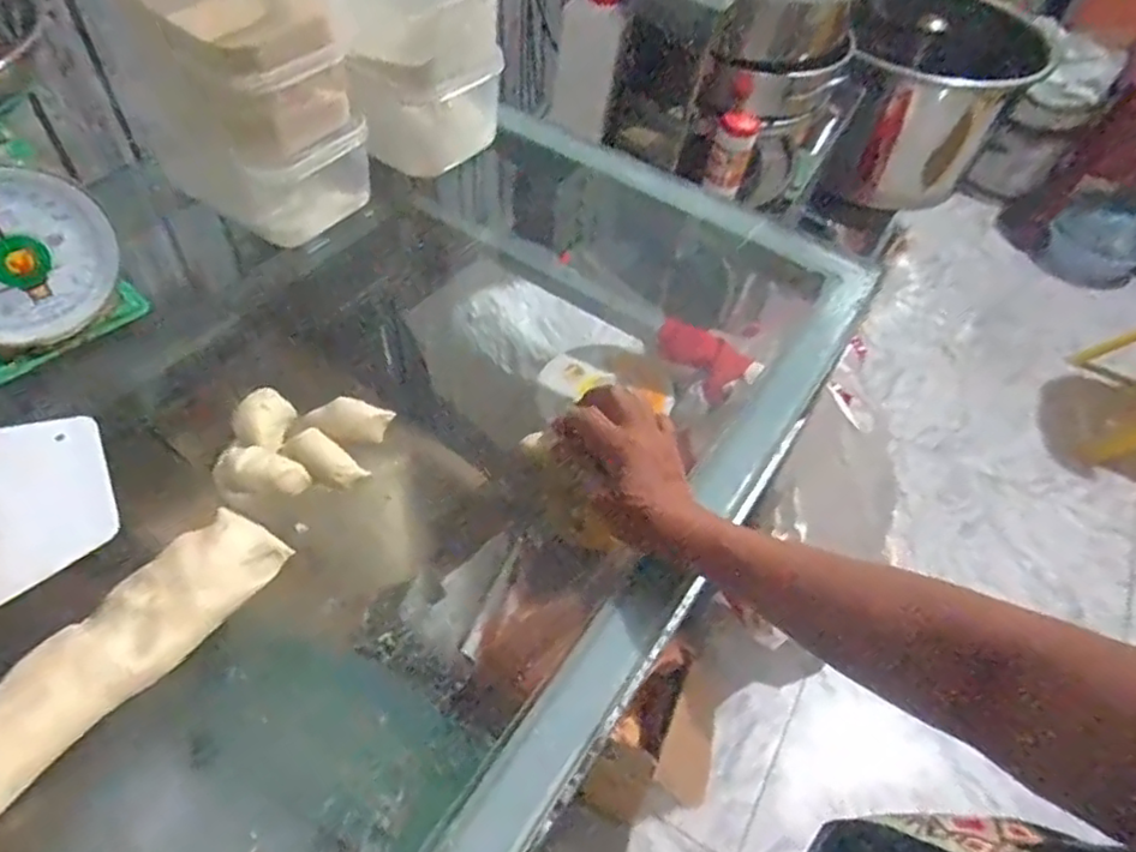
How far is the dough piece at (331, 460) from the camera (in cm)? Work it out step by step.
Edge pixels: (294, 434), (351, 484)
Actual size ≈ 5.5 cm
Size in the image = √((351 − 294)² + (484 − 434)²) = 76 px
Focal length ≈ 730 px
Depth = focal length × actual size ÷ size in the image = 730 × 5.5 ÷ 76 = 52.8 cm
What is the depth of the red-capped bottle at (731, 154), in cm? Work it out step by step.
Edge pixels: (744, 110), (715, 193)
Actual size ≈ 12.9 cm
Size in the image = √((744 − 715)² + (193 − 110)²) = 88 px
Depth = focal length × actual size ÷ size in the image = 730 × 12.9 ÷ 88 = 107.0 cm
